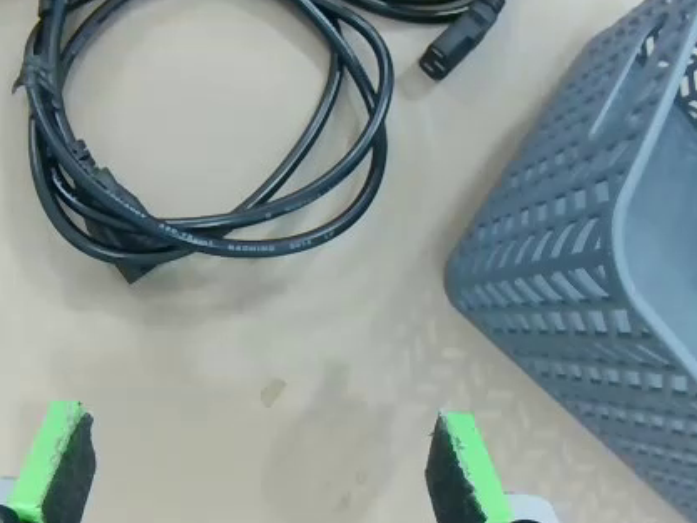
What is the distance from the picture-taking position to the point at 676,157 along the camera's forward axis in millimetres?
336

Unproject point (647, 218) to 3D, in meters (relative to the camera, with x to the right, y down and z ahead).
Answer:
(0.173, -0.024, 0.322)

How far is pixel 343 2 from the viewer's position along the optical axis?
281 mm

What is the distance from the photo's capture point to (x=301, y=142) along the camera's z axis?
25.6 centimetres

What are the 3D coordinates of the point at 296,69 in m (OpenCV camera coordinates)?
(-0.023, -0.088, 0.269)

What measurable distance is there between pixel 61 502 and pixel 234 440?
0.146 m

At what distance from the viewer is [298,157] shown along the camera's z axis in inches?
10.01

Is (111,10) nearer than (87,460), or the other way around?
(87,460)

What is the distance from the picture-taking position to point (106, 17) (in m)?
0.231

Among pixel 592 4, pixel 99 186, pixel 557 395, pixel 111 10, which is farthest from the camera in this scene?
pixel 592 4

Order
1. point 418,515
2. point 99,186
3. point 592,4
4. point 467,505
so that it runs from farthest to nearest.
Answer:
point 592,4 → point 418,515 → point 99,186 → point 467,505

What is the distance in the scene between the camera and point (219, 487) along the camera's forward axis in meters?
0.240

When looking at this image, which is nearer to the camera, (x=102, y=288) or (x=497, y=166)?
(x=102, y=288)

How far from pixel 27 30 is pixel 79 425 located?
0.650 feet

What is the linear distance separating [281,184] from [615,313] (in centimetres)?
14.4

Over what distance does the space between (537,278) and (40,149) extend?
0.190 metres

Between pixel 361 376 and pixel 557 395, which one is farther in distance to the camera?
pixel 557 395

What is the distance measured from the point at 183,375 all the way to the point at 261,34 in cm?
15.6

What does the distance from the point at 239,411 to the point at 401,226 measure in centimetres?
10.9

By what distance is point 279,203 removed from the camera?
0.226m

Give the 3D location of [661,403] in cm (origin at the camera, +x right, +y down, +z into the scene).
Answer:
(11.9, 5.4, 20.6)

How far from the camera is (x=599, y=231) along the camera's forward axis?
168 millimetres

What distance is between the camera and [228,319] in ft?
0.816
